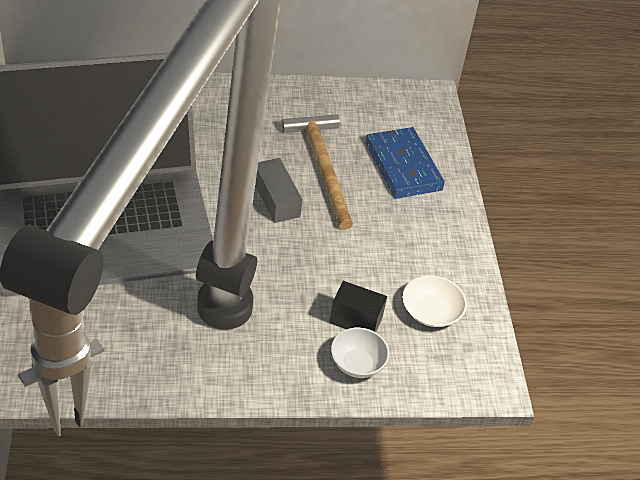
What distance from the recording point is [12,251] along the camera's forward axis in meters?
1.009

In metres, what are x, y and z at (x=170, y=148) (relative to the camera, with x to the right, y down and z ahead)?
(-0.269, -0.165, 1.893)

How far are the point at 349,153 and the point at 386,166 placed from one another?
0.293 ft

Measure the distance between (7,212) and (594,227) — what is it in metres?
1.625

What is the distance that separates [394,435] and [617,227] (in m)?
0.938

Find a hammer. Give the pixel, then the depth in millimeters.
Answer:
[323,159], 1955 millimeters

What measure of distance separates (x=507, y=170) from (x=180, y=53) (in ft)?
6.204

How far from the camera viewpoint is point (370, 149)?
201.1cm

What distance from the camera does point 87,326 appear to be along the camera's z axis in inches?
65.95

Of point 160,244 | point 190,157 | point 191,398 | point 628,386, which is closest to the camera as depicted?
point 191,398

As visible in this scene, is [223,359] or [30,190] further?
[30,190]

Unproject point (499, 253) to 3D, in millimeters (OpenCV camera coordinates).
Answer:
(464, 35, 2719)

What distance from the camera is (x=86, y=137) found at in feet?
6.055

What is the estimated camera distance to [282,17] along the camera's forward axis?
6.718 ft

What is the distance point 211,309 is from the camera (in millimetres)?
1678

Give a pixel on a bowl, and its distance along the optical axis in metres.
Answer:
(360, 352), 1.687 metres

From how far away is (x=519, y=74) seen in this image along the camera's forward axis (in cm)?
324.1

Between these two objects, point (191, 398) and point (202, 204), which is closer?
point (191, 398)

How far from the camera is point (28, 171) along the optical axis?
184.2cm
